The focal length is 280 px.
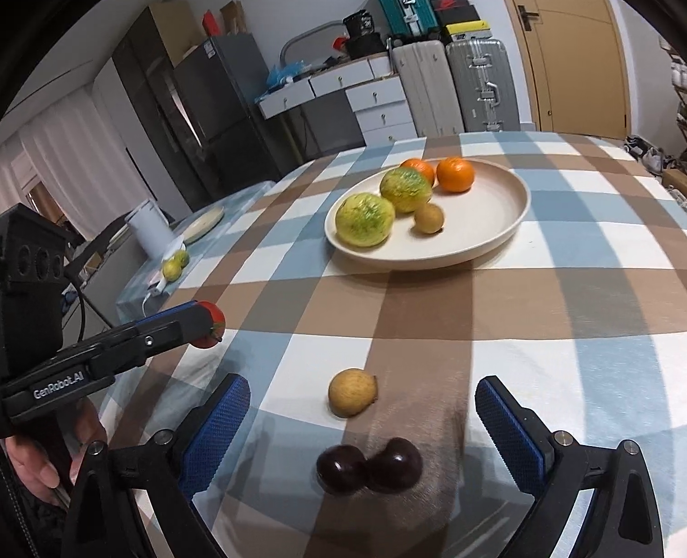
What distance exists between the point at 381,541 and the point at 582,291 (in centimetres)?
19.8

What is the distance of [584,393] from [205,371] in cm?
28.2

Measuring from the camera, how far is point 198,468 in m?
0.06

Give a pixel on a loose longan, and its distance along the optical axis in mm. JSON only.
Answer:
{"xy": [353, 391], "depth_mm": 136}

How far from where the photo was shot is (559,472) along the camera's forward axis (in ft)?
0.14

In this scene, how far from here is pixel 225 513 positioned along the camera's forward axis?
0.12 meters

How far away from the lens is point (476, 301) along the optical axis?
173mm

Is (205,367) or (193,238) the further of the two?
(193,238)

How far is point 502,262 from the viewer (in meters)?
0.19

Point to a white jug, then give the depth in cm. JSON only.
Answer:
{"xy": [150, 231], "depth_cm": 89.3}

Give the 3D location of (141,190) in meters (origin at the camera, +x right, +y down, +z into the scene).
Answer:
(-2.357, -1.083, 2.504)

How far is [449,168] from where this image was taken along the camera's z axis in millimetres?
265

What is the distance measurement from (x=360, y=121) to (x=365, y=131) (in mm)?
74

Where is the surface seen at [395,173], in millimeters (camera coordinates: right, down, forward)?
(50, -104, 257)

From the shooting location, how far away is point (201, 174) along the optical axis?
229.7 cm

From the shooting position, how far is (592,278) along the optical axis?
14.4 centimetres

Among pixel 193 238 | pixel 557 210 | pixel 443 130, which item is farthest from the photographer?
pixel 443 130

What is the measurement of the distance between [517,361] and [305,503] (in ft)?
0.47

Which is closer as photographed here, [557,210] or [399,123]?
[557,210]
